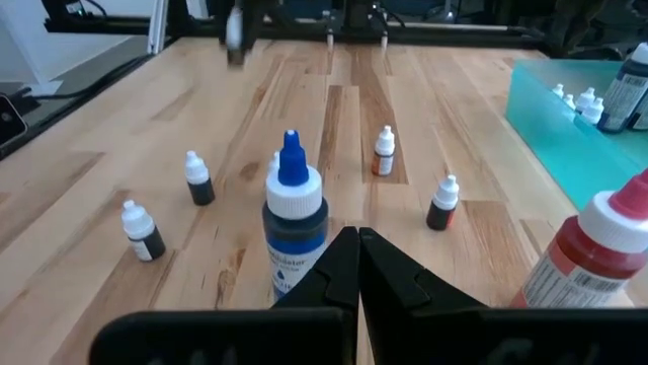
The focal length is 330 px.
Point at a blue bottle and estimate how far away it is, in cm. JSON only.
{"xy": [626, 90], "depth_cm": 36.5}
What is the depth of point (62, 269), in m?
0.231
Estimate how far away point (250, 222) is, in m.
0.271
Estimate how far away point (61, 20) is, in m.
0.682
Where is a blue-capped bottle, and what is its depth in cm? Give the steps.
Location: (296, 207)
Edges: (263, 217), (327, 208)
Span in pixels = √((327 − 263)² + (217 − 208)²) = 65 px
Physical span ≈ 3.3 cm
Depth = focal length × physical span / span in pixels = 330 × 3.3 / 65 = 16.8 cm
